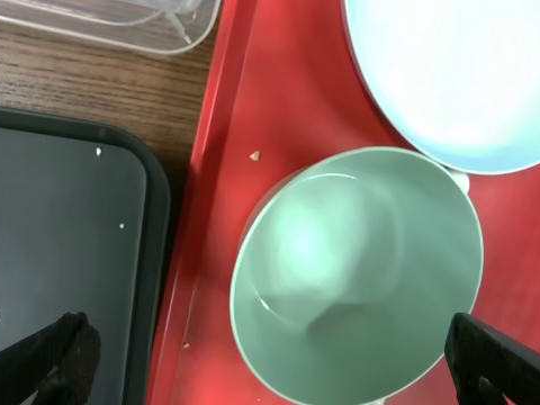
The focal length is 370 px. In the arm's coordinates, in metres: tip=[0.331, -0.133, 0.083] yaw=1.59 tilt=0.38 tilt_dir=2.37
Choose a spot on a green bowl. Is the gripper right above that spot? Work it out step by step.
Green bowl: pixel (358, 268)
Where the gripper would land: (220, 237)
Error right in the picture ≈ 0.078 m
Error up in the picture ≈ -0.023 m
Picture right, in the arm's axes = (cos(yaw), sin(yaw)) = (cos(1.59), sin(1.59)) = (-0.019, 1.000)
Picture up, in the arm's axes = (-sin(yaw), cos(yaw)) = (-1.000, -0.019)
Move = error right * picture right + error up * picture up = 0.078 * (-0.019, 1.000) + (-0.023) * (-1.000, -0.019) = (0.022, 0.078) m
Goal = tip + move = (0.331, -0.133) + (0.022, 0.078) = (0.353, -0.055) m
Length of the move = sqrt(0.022^2 + 0.078^2) = 0.081 m
Lined up (within 0.02 m)? 0.081 >= 0.02, so no
